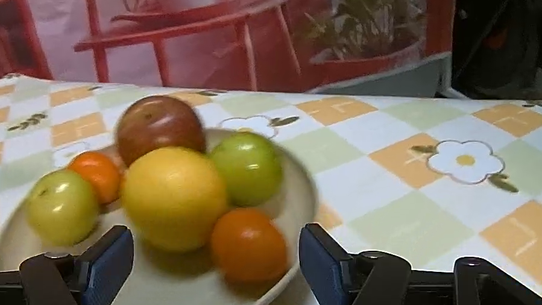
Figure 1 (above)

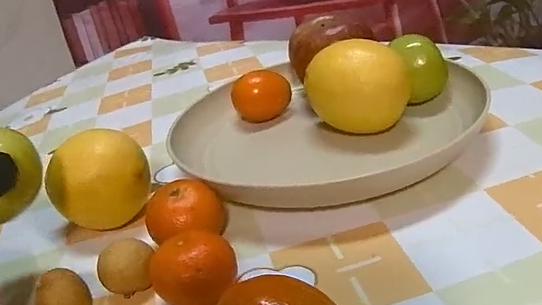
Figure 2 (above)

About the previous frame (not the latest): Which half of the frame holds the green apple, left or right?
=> Left.
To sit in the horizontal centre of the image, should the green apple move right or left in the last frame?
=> Left.
